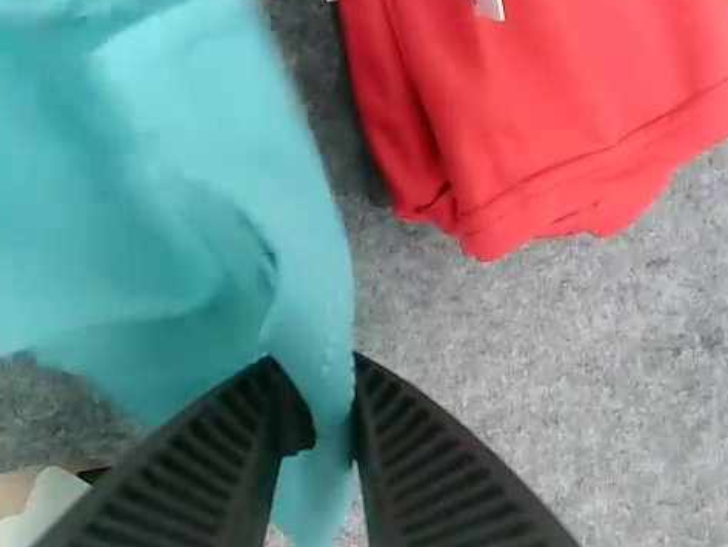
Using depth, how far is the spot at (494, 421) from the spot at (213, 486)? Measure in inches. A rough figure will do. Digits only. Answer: 8
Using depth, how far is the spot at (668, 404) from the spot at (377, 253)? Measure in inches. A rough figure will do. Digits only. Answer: 6
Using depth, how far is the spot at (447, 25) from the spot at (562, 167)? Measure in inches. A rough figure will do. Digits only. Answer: 3
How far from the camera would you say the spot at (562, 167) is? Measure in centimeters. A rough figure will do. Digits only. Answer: 24
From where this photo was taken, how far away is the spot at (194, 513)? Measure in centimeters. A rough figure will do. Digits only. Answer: 9
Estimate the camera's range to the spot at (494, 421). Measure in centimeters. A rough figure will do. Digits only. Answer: 29
